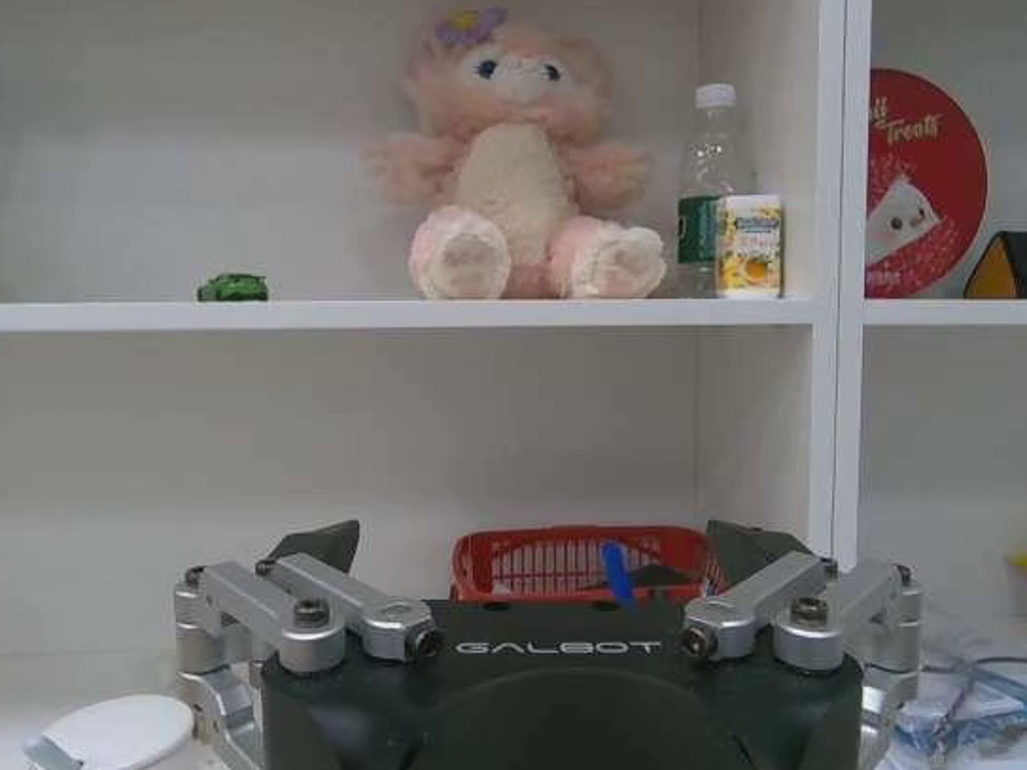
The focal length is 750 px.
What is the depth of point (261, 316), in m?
0.501
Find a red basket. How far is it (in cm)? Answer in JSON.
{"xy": [581, 564], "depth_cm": 76.7}
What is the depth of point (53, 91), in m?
0.708
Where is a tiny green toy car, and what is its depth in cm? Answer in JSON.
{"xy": [233, 286], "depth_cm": 58.5}
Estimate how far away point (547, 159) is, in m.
0.637
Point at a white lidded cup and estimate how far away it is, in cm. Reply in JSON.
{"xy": [112, 744], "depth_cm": 42.1}
